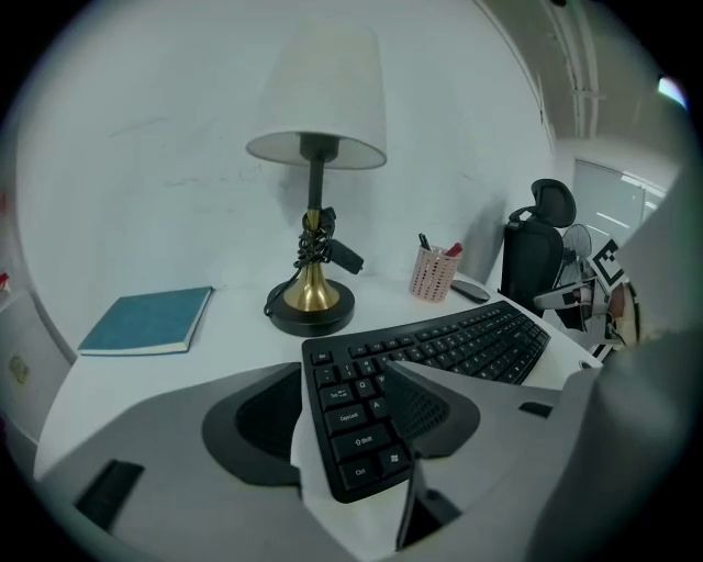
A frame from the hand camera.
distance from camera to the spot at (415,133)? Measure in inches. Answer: Maybe 11.2 in.
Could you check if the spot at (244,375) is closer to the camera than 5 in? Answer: yes
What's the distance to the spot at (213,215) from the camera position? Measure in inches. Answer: 8.2 in, roughly.
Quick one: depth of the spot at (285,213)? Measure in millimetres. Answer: 259 mm, roughly.
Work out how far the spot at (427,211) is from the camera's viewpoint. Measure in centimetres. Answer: It's roughly 39.2 cm from the lens.
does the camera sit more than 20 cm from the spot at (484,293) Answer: yes
